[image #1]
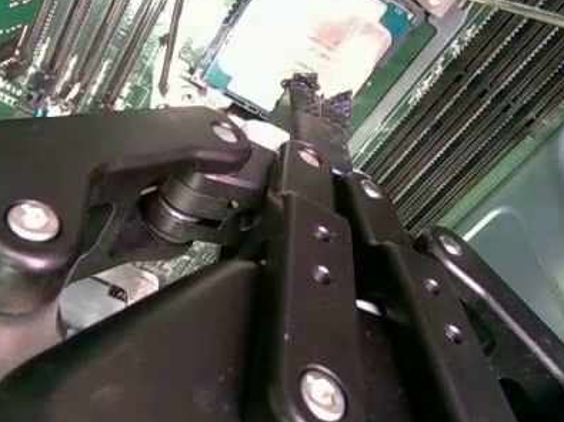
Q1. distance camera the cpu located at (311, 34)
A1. 16.8 cm.

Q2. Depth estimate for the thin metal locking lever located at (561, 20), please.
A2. 12.8 cm.

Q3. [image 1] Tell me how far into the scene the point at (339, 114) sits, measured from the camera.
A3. 15.6 cm.

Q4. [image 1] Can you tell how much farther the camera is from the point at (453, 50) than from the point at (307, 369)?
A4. 11.1 cm.

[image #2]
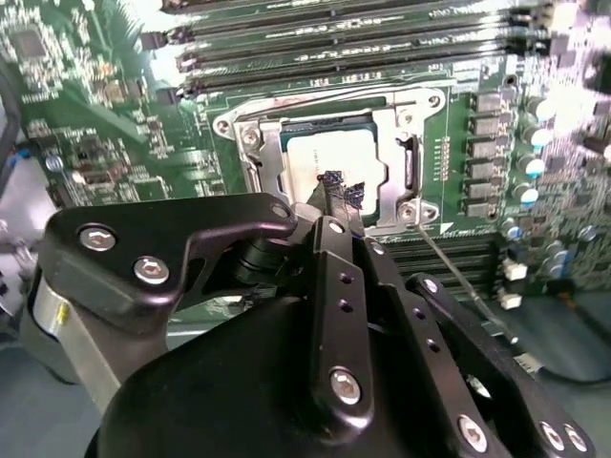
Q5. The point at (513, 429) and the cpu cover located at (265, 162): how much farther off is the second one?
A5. 9.3 cm.

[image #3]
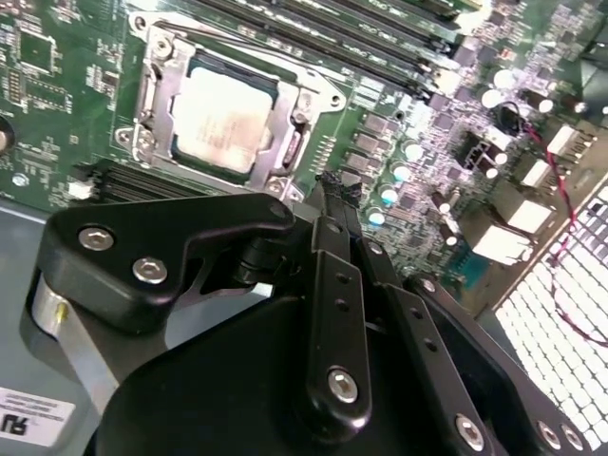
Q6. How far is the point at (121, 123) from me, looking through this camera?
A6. 19.0 cm.

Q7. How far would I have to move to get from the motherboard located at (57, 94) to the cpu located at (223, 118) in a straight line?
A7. 8.5 cm.

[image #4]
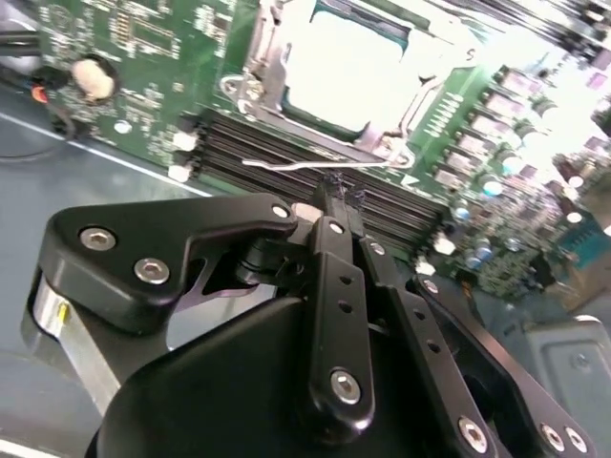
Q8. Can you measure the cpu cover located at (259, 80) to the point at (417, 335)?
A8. 13.6 cm.

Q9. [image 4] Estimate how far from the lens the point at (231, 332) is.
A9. 7.2 cm.

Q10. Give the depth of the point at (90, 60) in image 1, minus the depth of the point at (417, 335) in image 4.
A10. 9.7 cm.

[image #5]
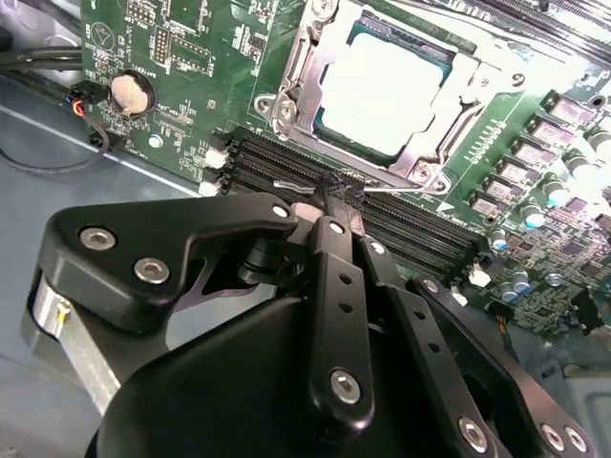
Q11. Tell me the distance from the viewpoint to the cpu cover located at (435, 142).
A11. 16.7 cm.

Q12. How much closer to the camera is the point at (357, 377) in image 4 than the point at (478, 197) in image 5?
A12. 11.2 cm.

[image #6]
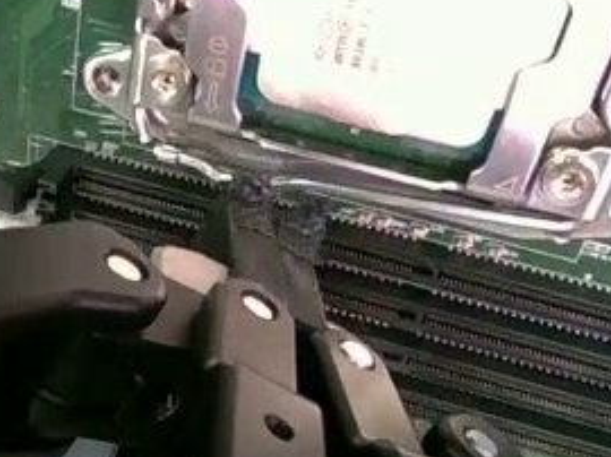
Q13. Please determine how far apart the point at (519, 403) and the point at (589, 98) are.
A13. 6.4 cm.

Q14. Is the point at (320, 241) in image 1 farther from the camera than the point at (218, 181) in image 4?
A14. No.

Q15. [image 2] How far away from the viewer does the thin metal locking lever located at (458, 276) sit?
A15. 20.7 cm.

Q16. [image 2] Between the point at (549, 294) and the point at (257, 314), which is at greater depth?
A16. The point at (549, 294).

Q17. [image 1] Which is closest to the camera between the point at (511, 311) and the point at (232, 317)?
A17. The point at (232, 317).

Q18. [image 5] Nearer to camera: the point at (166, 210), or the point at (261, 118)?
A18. The point at (166, 210).

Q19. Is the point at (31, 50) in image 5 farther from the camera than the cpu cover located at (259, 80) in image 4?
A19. Yes.

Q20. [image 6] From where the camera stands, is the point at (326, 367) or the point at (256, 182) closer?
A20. The point at (326, 367).

